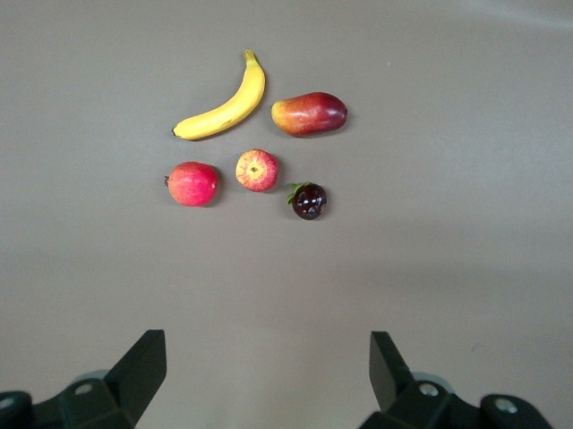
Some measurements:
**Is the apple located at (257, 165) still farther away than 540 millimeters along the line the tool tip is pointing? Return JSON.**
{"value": false}

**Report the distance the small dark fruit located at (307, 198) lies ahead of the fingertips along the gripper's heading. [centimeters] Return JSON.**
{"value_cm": 41}

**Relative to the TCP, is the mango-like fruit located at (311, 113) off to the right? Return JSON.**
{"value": true}

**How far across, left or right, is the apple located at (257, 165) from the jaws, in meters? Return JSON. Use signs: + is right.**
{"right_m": -0.04}

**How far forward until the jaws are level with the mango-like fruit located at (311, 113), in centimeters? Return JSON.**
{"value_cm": 40}

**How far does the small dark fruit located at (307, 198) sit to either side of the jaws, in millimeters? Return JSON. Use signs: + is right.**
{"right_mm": 39}

